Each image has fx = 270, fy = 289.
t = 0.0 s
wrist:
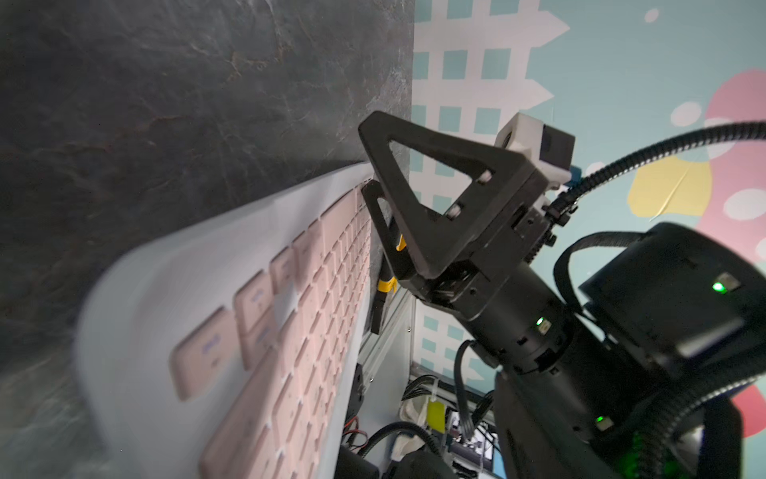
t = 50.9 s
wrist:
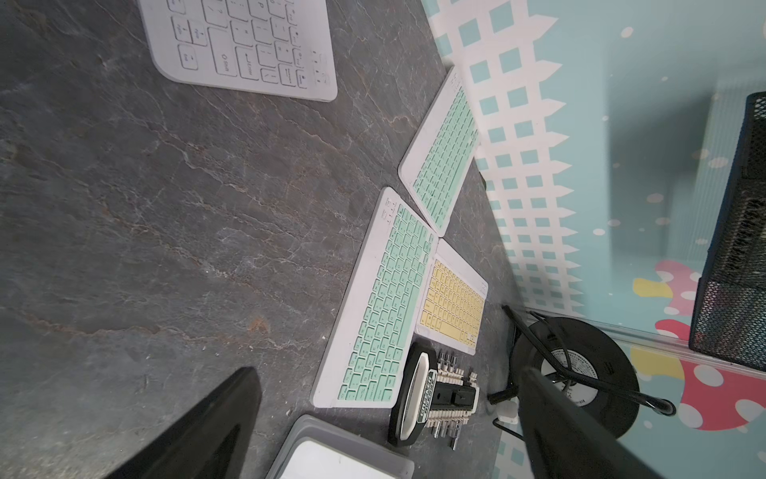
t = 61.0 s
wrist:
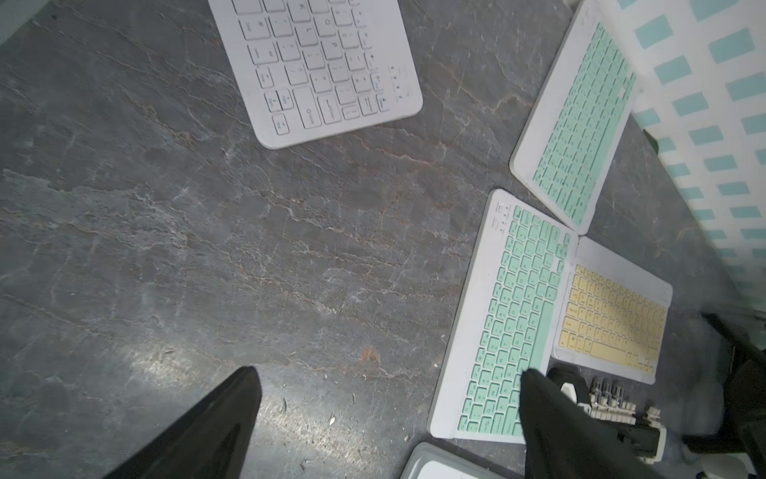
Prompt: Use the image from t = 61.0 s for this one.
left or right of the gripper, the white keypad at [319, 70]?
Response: left

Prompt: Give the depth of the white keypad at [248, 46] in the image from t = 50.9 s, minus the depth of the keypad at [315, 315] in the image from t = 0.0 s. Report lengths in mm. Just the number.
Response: 87

